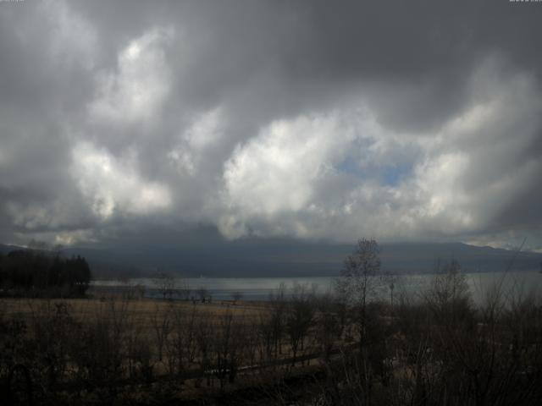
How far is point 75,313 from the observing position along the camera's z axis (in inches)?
1134

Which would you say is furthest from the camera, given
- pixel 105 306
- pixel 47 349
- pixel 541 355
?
pixel 105 306

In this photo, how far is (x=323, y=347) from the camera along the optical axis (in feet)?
142

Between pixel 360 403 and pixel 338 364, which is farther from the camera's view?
pixel 338 364

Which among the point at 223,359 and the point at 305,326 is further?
the point at 305,326

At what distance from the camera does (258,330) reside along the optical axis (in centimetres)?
4325

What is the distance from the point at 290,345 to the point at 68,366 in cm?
3253

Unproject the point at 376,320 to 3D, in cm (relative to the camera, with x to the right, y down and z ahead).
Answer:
(981, 1091, 4325)

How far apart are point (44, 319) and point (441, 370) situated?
21.0m

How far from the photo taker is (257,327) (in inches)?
1735

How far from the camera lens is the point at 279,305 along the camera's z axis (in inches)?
2066

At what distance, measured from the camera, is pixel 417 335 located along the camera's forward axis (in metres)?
18.5

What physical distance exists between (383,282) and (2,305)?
35162 mm

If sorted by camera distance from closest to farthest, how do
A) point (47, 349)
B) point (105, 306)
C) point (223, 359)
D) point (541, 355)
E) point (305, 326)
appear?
point (541, 355)
point (47, 349)
point (105, 306)
point (223, 359)
point (305, 326)

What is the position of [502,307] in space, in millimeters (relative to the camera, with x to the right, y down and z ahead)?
(5226, 2360, 10492)

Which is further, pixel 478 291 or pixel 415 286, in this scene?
pixel 415 286

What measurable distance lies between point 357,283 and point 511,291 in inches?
1470

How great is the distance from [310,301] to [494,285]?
4760cm

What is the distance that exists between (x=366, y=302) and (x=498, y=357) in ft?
127

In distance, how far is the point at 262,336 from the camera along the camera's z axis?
147 ft

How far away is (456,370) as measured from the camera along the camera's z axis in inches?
381

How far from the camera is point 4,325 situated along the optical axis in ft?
69.3

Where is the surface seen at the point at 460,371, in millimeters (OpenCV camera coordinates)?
(3876, 3460, 9523)
